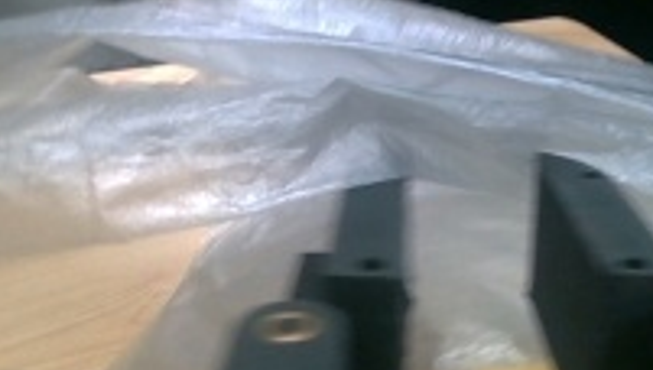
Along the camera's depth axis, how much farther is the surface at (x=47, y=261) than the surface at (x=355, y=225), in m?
0.222 meters

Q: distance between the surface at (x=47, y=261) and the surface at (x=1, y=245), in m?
0.019 meters

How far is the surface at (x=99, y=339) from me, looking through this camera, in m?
0.284 meters

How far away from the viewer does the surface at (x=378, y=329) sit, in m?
0.077 meters

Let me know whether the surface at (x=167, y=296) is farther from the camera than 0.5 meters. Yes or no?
no

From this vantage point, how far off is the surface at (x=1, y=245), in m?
0.308 meters

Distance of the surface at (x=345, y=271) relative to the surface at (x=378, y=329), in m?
0.007 meters

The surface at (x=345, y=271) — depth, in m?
0.077 meters

